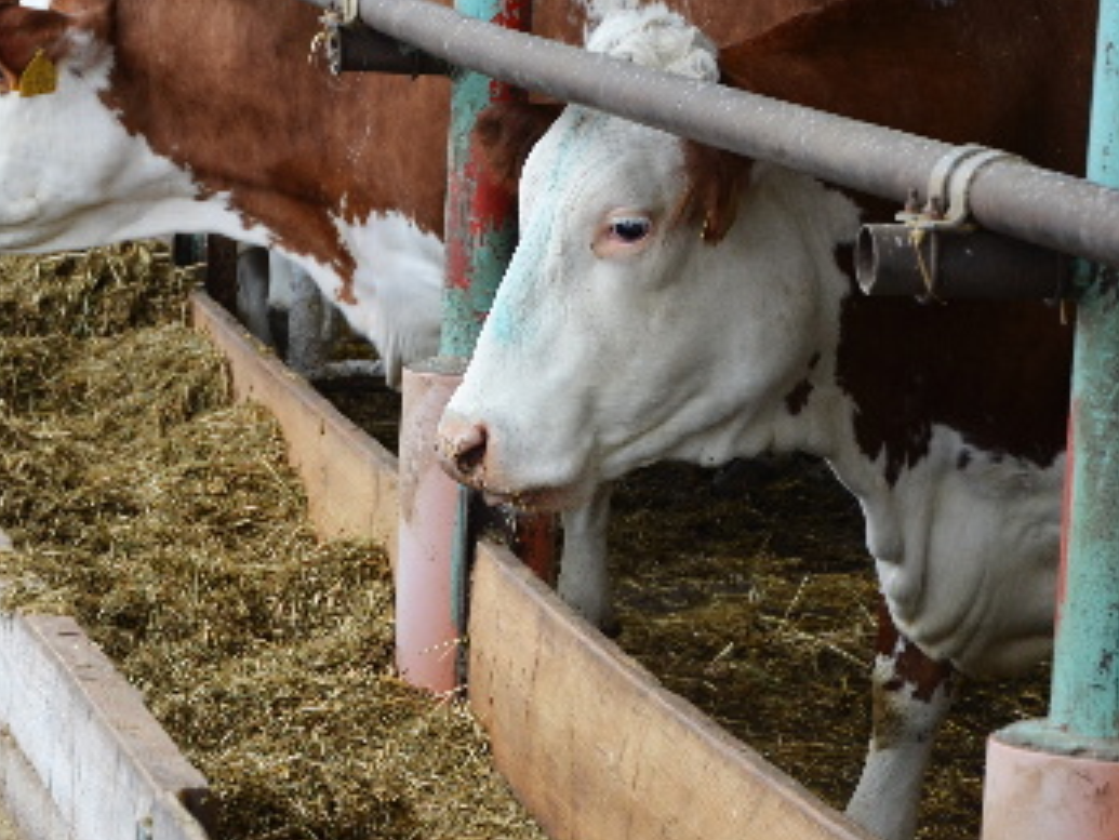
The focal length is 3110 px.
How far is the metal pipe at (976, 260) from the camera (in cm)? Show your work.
Edges: (851, 258), (1073, 272)
Actual size ≈ 19.5 cm
Apparent size = √((1073 − 851)² + (272 − 258)²) = 222 px
Distance = focal length × actual size ÷ apparent size = 3110 × 19.5 ÷ 222 = 273.2 cm
